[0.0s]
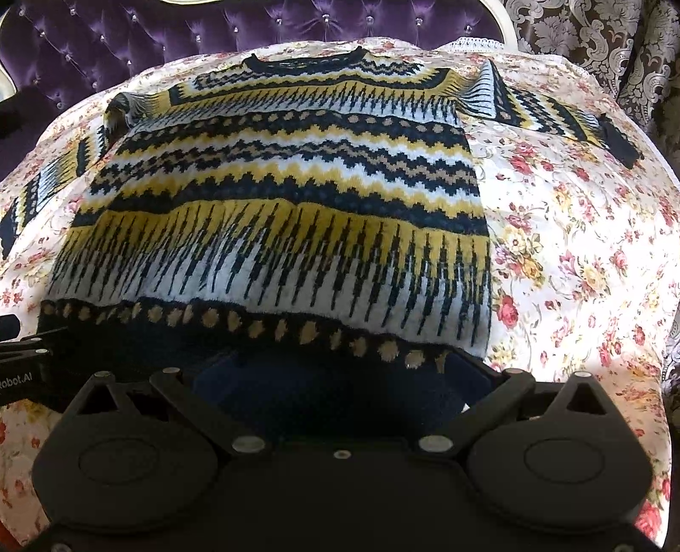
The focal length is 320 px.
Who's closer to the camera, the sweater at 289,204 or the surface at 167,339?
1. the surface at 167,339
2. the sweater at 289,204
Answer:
1.
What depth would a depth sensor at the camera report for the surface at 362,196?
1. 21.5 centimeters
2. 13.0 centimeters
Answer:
1.
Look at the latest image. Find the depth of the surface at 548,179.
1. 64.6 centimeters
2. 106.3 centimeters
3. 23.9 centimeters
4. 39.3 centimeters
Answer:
3.
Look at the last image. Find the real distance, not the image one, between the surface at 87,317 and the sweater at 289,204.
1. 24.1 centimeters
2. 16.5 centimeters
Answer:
2.
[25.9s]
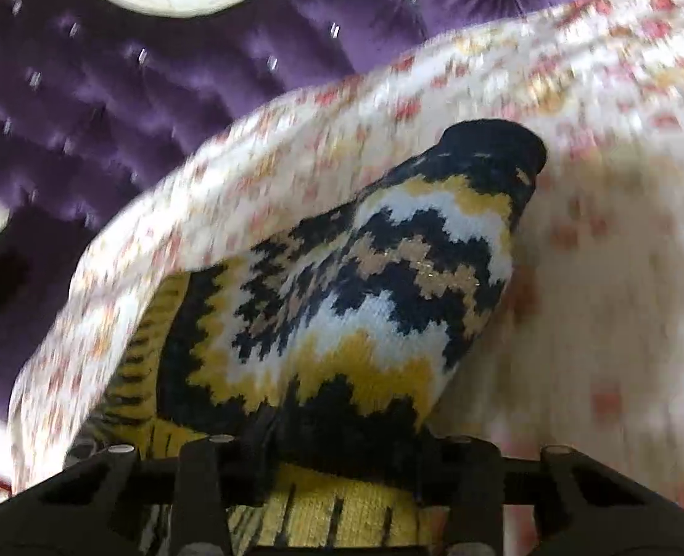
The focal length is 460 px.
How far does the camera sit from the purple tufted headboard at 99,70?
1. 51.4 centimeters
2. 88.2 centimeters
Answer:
1.
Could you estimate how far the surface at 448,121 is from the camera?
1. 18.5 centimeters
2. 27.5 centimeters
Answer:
2.
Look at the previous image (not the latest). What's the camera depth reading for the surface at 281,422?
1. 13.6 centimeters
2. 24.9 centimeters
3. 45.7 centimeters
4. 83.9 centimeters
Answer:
1.
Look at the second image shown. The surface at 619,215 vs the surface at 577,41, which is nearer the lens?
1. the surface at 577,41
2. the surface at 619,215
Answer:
2.
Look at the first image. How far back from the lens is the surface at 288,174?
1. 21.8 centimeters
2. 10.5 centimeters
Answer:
1.
